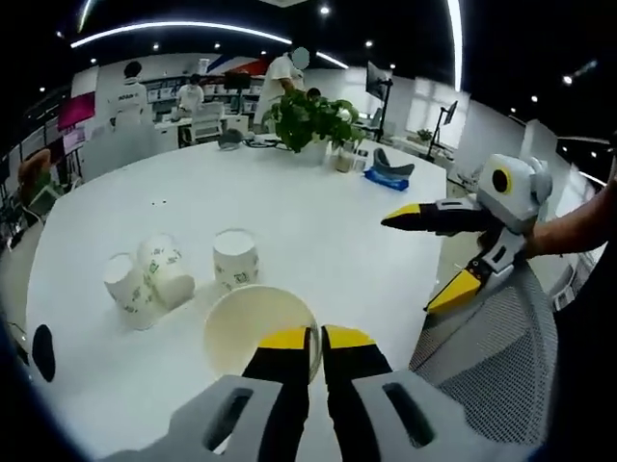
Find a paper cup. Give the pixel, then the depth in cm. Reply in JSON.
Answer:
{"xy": [236, 262], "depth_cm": 21.2}

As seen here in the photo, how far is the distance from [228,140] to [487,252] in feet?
3.27

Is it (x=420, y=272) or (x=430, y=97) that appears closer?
(x=420, y=272)

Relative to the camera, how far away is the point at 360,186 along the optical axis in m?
0.66

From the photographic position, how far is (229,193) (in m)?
0.49

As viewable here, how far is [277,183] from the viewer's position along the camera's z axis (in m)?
0.58

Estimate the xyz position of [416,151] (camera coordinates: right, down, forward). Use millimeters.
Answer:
(1798, -1366, 3009)

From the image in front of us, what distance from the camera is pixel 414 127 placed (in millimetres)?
4450

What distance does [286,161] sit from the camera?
781 millimetres

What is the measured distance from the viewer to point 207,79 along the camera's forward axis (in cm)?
358.0

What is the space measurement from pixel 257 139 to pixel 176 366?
1.11m

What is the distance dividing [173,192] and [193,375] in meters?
0.48

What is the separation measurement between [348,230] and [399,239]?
123mm

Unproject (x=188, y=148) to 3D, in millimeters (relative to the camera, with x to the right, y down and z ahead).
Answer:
(-655, -430, 863)

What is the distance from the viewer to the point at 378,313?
0.27 metres

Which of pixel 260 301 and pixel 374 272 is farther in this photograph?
pixel 374 272

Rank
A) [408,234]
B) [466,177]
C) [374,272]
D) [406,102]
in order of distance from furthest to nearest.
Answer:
[406,102] > [466,177] > [408,234] > [374,272]

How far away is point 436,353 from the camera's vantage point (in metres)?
0.21
